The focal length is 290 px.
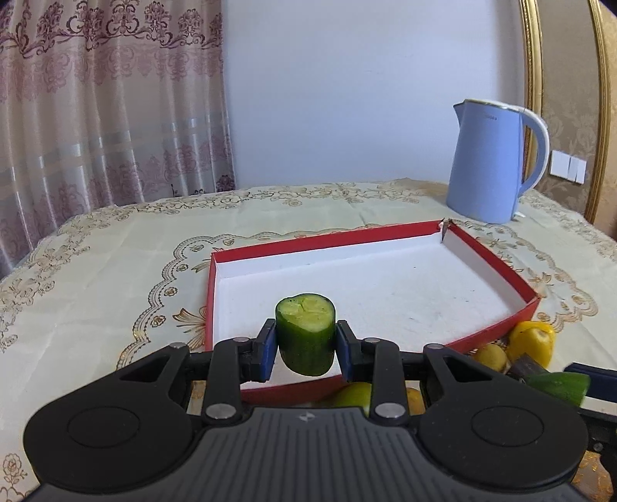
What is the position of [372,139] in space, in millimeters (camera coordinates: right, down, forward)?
(273, -483, 1101)

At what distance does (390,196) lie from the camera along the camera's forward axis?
1.879 feet

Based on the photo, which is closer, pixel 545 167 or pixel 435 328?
pixel 435 328

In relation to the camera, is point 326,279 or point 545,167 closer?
point 326,279

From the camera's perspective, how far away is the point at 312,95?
107.0 centimetres

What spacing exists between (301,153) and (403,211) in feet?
2.699

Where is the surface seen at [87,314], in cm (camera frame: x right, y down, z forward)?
(-25.9, 6.9, 26.5)

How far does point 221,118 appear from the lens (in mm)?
1186

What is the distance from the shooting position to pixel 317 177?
4.099 feet

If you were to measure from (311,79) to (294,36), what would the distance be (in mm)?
216

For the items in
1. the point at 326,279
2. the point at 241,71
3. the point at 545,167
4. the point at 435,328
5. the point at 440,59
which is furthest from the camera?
the point at 241,71

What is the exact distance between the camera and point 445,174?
1.067m

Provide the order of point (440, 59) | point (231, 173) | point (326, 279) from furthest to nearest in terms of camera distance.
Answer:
1. point (231, 173)
2. point (440, 59)
3. point (326, 279)

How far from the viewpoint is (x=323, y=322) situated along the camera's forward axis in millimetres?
135

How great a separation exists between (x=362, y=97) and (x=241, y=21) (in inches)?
26.03

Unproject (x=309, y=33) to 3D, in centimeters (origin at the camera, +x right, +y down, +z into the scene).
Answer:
(1.2, -91.7, 92.6)

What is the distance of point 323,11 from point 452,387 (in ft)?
4.281

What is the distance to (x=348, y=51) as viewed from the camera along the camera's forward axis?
93.2 cm

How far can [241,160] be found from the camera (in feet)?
4.241

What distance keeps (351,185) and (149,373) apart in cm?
62.0

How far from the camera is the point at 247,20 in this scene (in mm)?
938

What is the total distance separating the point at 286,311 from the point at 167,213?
0.477 m

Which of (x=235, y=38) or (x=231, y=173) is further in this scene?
(x=231, y=173)
